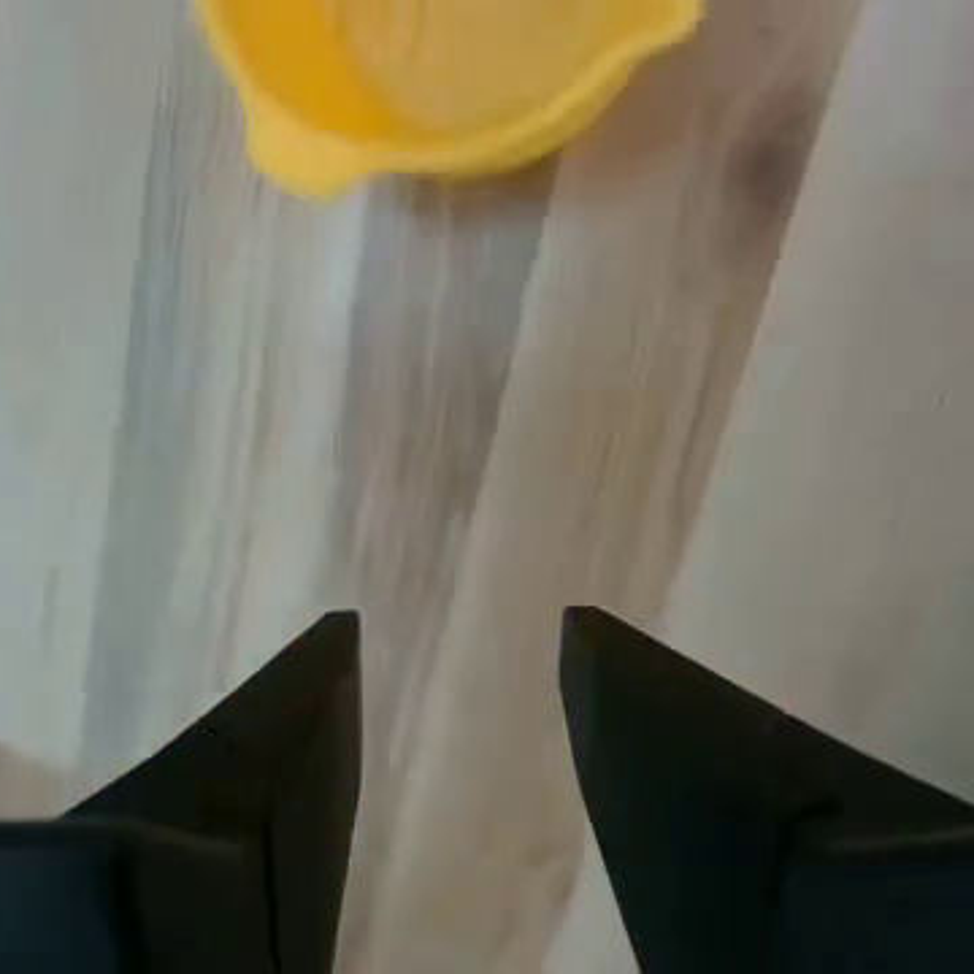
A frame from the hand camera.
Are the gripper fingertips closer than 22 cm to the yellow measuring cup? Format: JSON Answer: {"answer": true}
